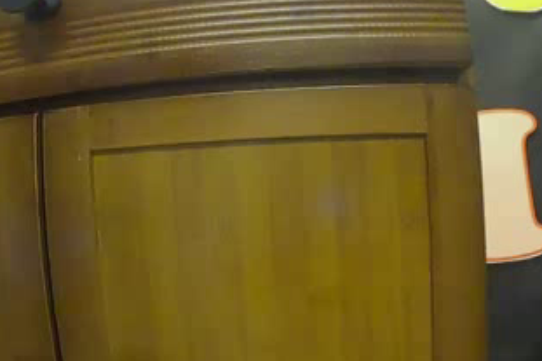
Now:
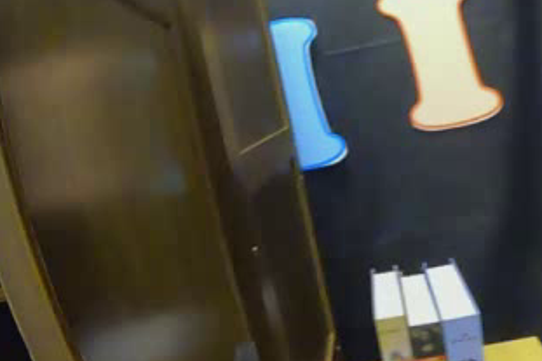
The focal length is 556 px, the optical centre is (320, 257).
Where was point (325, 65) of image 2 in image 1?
hidden
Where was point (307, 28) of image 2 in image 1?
hidden
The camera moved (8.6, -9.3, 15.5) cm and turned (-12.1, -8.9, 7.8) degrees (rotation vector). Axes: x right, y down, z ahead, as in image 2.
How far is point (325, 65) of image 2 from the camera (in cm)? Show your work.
Match in image 1: hidden, so can't triangulate
Depth ≈ 100.1 cm
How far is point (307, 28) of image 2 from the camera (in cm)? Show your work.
Match in image 1: hidden, so can't triangulate
Depth ≈ 97.5 cm
